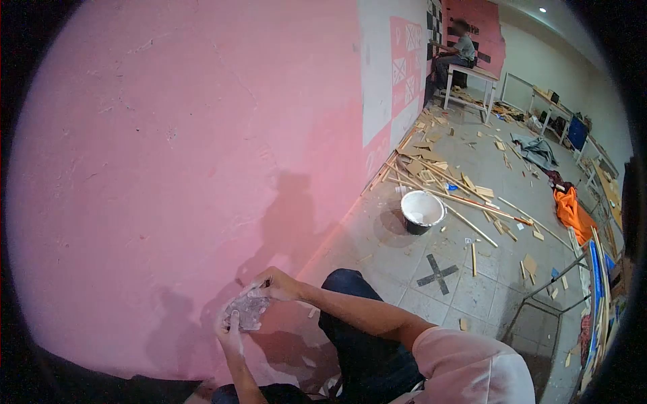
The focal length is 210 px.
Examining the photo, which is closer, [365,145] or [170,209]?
[170,209]

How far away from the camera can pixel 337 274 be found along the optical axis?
55.7 cm

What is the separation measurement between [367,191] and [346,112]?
0.78 meters

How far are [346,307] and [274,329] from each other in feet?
2.75

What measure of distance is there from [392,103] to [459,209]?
1026 millimetres

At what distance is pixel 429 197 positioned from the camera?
4.377ft

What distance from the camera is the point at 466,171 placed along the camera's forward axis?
1699 millimetres

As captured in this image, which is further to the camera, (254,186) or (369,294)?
(254,186)

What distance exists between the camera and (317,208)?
1156 mm

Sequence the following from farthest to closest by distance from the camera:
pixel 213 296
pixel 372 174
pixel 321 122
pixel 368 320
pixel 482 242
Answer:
pixel 372 174, pixel 482 242, pixel 321 122, pixel 213 296, pixel 368 320

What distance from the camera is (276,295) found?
1.455 ft

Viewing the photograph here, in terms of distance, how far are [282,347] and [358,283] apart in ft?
2.99

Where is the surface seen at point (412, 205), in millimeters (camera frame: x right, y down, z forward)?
(617, -30, 1340)

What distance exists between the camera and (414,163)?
1783 millimetres

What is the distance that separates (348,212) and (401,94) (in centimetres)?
120.0

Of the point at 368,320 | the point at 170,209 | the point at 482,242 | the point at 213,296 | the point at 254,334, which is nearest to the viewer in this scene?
the point at 368,320

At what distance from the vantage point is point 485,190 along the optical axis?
1489mm

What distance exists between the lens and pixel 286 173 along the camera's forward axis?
0.82m

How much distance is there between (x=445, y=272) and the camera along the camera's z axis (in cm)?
112.5

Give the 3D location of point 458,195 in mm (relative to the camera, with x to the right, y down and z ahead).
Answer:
(1168, -126, 1506)

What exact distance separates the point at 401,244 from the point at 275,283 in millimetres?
1059

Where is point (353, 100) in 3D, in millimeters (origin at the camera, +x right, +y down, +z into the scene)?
(160, -580, 981)

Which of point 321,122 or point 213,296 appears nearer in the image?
point 213,296
